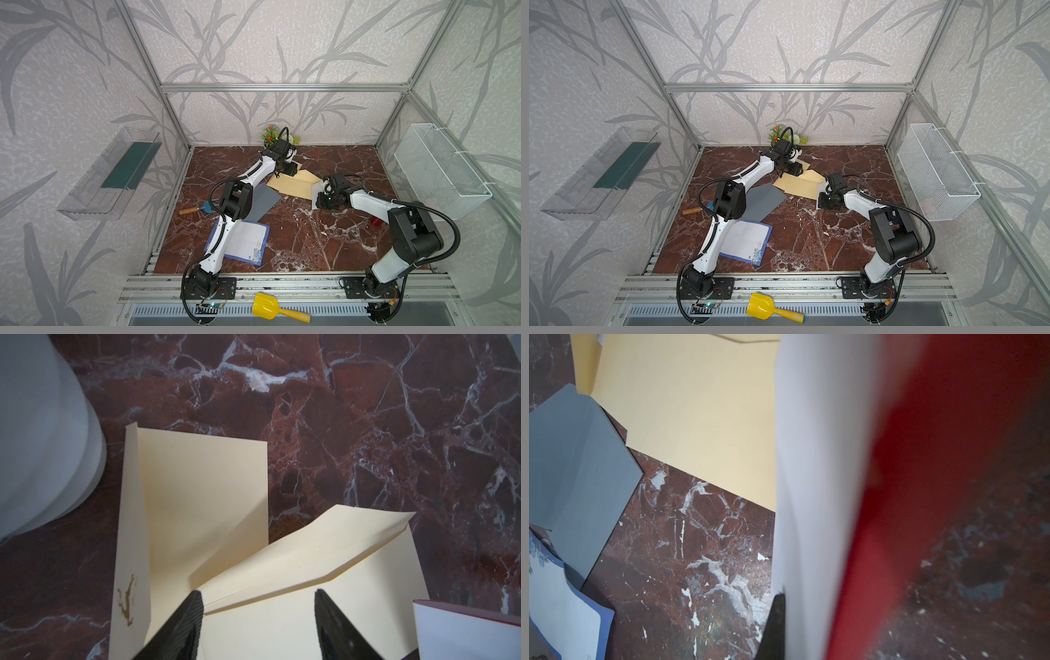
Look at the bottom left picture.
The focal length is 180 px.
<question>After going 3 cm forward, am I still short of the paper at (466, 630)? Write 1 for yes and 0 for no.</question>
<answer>0</answer>
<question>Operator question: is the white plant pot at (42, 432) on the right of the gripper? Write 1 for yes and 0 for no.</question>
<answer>0</answer>
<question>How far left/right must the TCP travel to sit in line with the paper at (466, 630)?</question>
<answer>5.7 in to the right, more or less.</answer>
